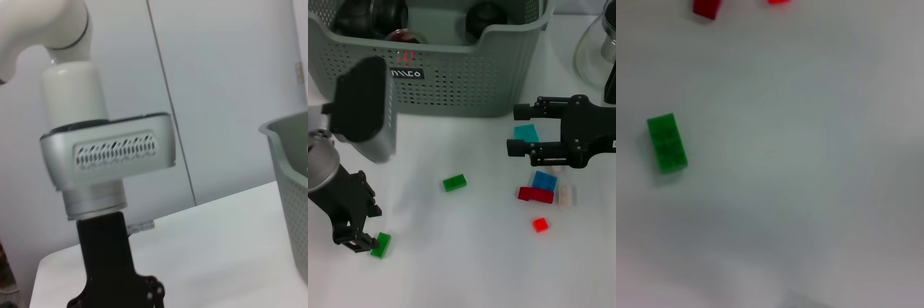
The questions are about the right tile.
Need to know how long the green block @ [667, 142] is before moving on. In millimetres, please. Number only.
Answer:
33
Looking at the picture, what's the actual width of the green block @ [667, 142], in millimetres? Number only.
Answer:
17
